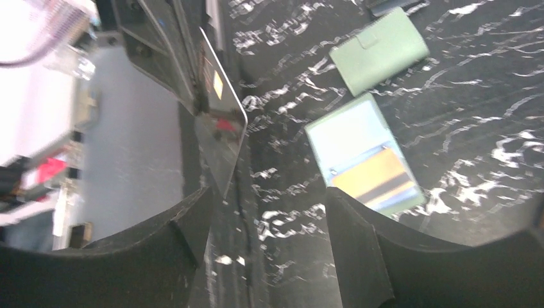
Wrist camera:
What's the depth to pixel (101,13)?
approximately 18.0 cm
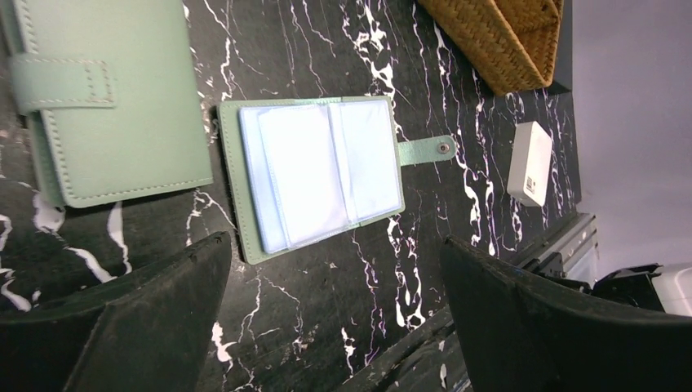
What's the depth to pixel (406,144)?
approximately 32.5 cm
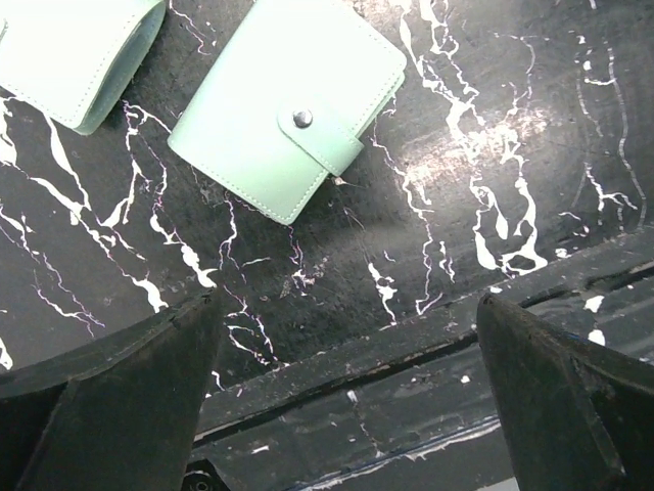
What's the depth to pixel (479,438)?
approximately 30.4 cm
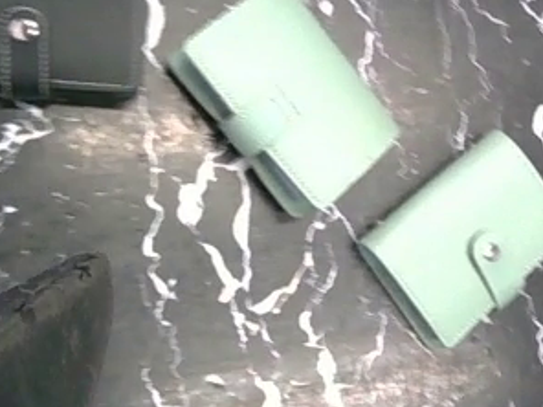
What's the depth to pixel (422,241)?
approximately 41.8 cm
